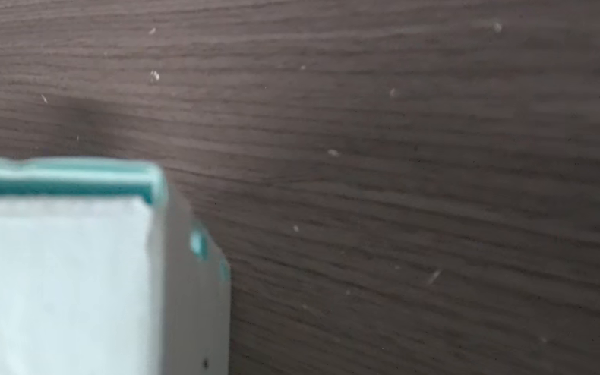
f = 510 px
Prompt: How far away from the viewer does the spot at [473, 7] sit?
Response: Looks like 5.3 in.

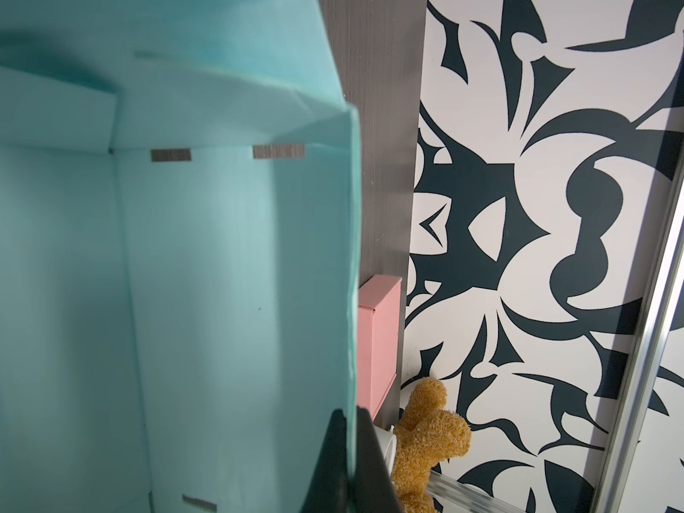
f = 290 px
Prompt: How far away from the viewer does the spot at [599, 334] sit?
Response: Looks like 20.6 in.

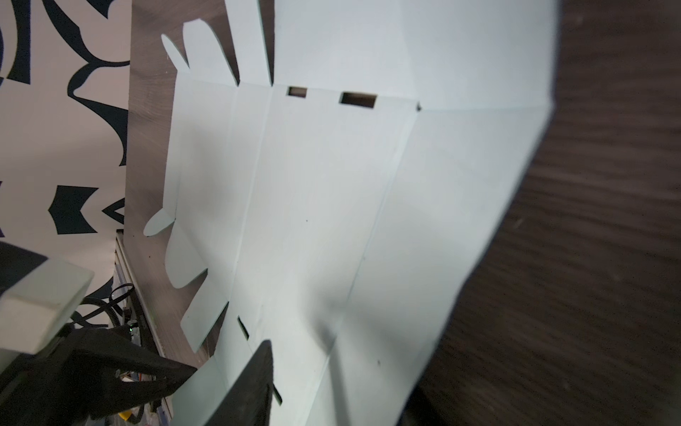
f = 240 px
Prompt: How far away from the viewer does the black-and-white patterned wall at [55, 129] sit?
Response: Looks like 18.2 in.

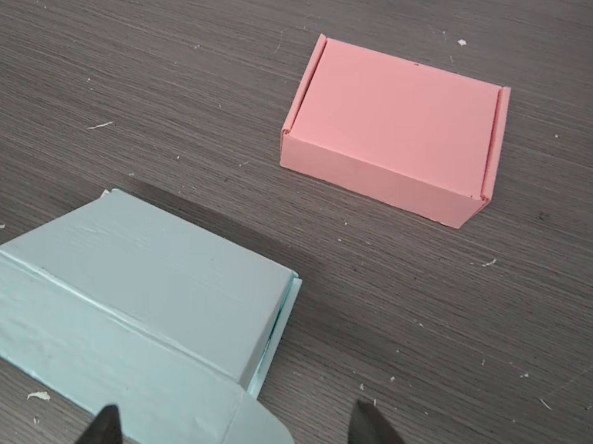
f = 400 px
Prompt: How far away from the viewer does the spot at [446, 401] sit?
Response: Looks like 11.0 in.

